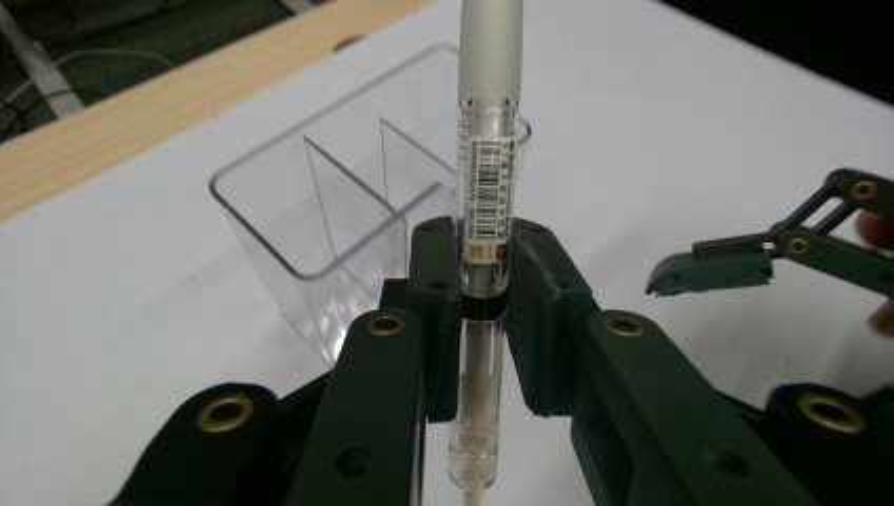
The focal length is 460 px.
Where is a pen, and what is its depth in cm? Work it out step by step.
Pixel: (486, 195)
Edge pixels: (460, 251), (508, 253)
Span in pixels = √((508 − 460)² + (253 − 251)²) = 48 px
Actual span ≈ 1.1 cm
Depth = focal length × actual span ÷ span in pixels = 460 × 1.1 ÷ 48 = 10.5 cm
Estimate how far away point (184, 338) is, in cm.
23.6
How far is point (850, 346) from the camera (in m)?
0.256
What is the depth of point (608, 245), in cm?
28.3
